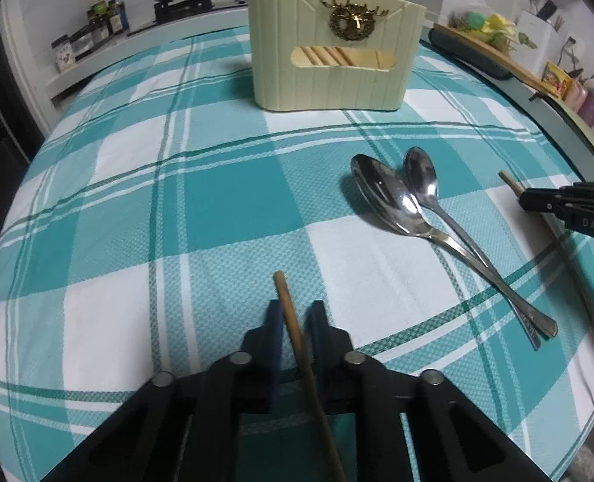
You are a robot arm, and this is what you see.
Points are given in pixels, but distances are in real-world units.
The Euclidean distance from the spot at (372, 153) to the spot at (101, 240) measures 21.6 cm.
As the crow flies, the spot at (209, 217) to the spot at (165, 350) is 8.5 cm.
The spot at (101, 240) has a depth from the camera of 14.4 cm.
